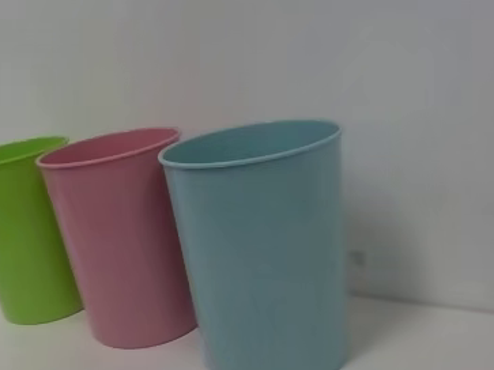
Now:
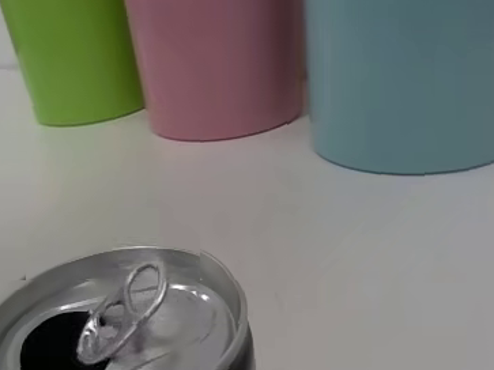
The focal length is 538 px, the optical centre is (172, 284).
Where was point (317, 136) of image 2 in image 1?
[205, 355]
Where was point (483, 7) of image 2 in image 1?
[291, 291]
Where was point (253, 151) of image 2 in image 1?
[163, 360]
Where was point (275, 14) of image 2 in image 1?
[172, 261]
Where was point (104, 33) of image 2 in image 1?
[51, 258]
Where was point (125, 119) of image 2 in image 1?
[72, 317]
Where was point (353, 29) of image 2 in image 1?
[213, 299]
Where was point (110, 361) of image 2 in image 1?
out of view
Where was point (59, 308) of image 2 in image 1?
out of view
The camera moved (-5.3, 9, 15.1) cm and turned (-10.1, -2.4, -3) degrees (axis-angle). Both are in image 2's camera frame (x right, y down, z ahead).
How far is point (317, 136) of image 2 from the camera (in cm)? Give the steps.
Same point in image 1: (205, 355)
Lens distortion: small
Corrected for the turn = (205, 355) rotated by (10.1, 2.4, 3) degrees = (226, 262)
Parallax in y = 262 - 136 = 126 px
Pixels from centre = 262 - 284 = -22 px
Depth = (focal length * move down - pixels from centre * move ahead) / parallax = (538 * 9 - (-22) * 15.1) / 126 = (4842 - (-332.2)) / 126 = 5174.2 / 126 = 41.1 cm
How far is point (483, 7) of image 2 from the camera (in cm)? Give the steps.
Same point in image 1: (291, 291)
Lens distortion: too large to triangulate
Depth: about 30.1 cm
